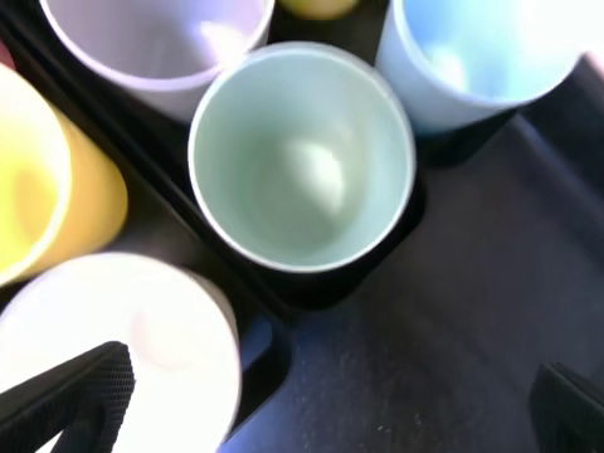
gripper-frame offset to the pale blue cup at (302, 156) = left by 0.7 inches, up by 0.4 inches and forward by 5.2 inches
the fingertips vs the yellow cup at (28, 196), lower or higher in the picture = lower
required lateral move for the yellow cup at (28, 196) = left
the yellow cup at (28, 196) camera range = 7.5 inches
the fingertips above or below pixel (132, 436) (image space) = above
